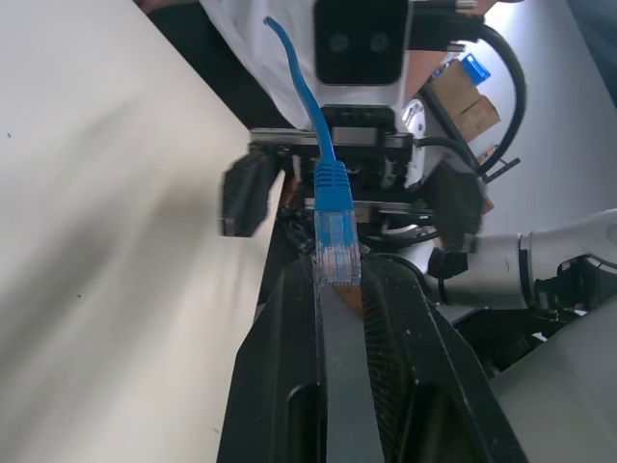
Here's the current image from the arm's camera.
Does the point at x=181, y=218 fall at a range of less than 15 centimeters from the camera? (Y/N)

N.

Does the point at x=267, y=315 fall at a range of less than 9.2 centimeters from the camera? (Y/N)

Y.

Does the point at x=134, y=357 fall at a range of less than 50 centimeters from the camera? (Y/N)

Y.

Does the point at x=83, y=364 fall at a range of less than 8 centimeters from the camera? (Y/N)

N.

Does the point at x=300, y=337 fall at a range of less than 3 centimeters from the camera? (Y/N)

N.

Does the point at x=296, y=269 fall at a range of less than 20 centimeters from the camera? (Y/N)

Y.

